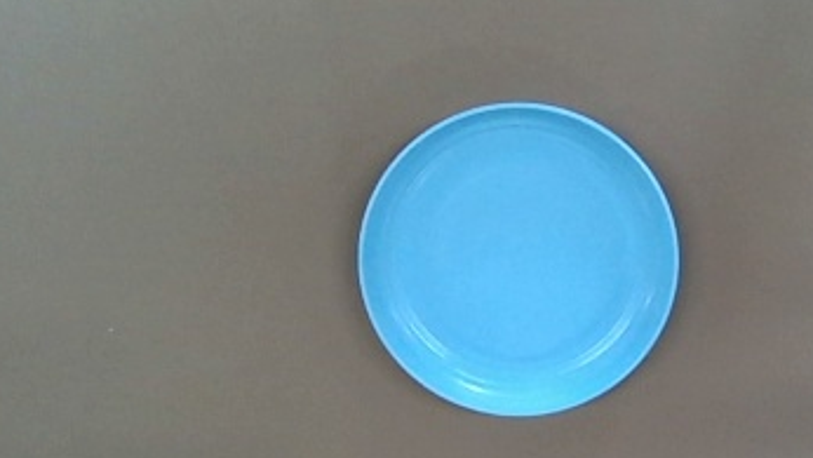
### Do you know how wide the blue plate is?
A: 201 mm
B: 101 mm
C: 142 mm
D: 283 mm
A

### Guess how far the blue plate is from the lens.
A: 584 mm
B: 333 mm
A

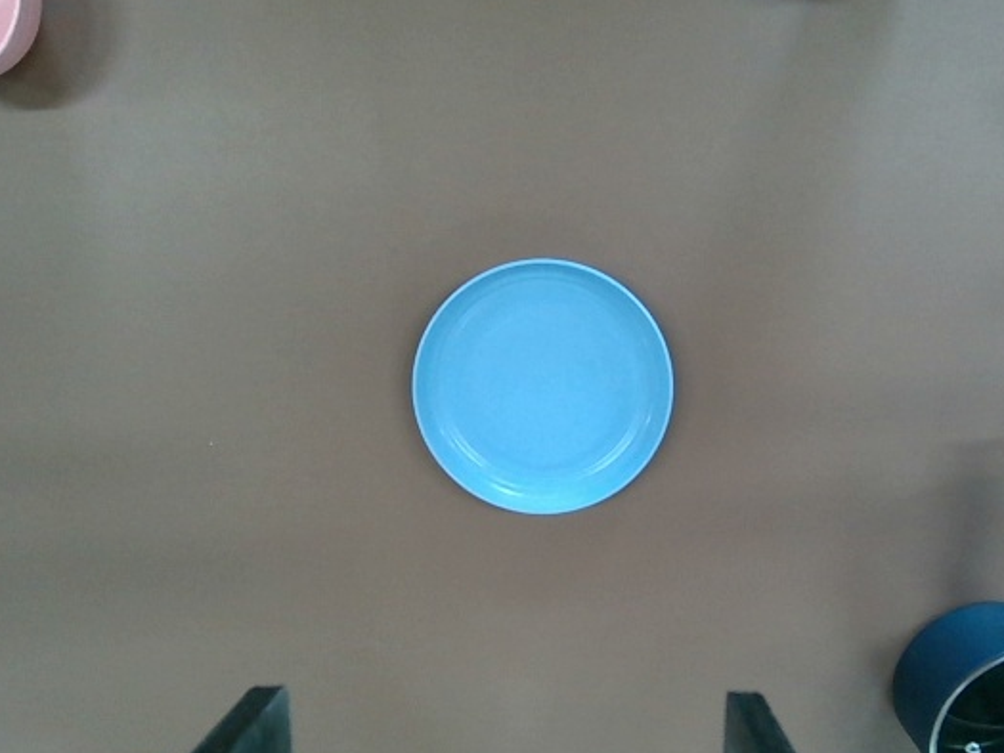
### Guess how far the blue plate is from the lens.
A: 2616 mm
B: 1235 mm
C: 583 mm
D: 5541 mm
C

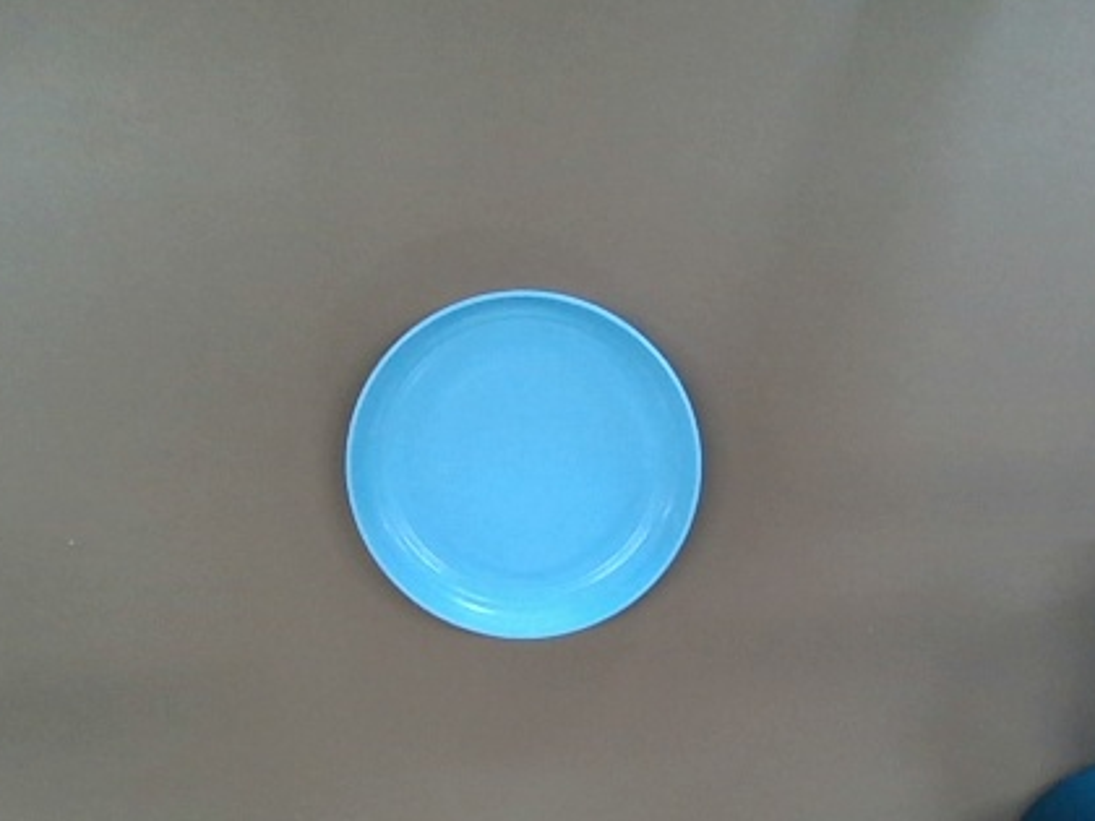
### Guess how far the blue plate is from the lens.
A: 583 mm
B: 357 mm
A

